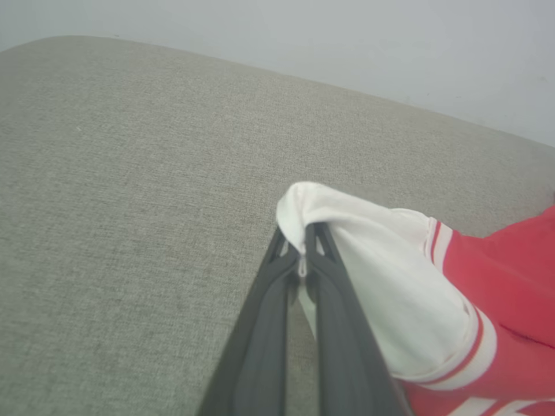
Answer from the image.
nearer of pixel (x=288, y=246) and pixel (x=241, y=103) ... Pixel (x=288, y=246)
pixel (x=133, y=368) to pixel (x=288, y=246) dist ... 4.6 inches
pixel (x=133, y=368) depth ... 5.8 inches
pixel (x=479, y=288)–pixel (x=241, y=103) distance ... 11.3 inches
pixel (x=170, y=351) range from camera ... 6.0 inches
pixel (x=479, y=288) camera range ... 6.9 inches
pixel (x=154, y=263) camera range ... 7.0 inches
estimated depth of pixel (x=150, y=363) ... 5.9 inches
